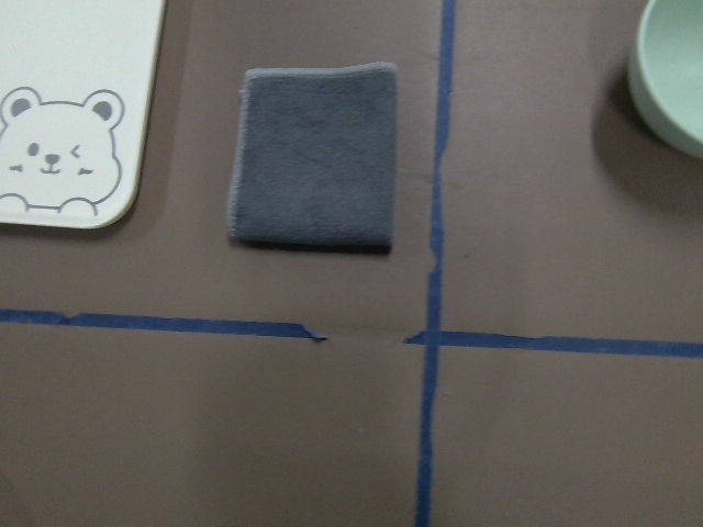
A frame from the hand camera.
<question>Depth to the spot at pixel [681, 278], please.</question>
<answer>About 34.1 cm</answer>
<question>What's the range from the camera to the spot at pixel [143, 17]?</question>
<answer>About 39.5 cm</answer>
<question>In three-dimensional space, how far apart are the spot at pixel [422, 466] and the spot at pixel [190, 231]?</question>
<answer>About 23.2 cm</answer>
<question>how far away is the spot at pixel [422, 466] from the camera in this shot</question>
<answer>About 34.0 cm</answer>
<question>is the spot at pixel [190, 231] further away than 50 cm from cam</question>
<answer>No</answer>
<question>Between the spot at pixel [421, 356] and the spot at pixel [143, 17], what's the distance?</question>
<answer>About 33.4 cm</answer>
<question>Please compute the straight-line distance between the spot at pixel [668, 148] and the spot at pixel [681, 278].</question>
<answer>About 9.1 cm</answer>
